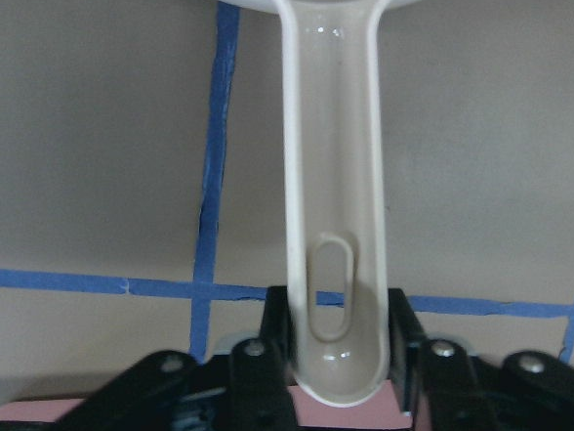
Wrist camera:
which is deeper point [305, 340] or point [386, 80]
point [386, 80]

Length of the straight line joining point [305, 340] and point [386, 80]? A rough figure will do. Say it as you would aloud.
fifteen centimetres

Need depth of point [393, 210] from the camera. A rough figure will do. Say it as you would aloud.
twenty-four centimetres

Tell me how far into the scene point [1, 217] sits, measured from the camera. A rough figure will do. Say it as you would aloud.
twenty-two centimetres

What's the straight distance from point [393, 210] over to point [151, 165]? A rough figure will do. Say it as you would aloud.
thirteen centimetres

Based on this photo, what's the distance between point [66, 64] and point [1, 217]? A rough figure will do. Say it as you would aloud.
eight centimetres

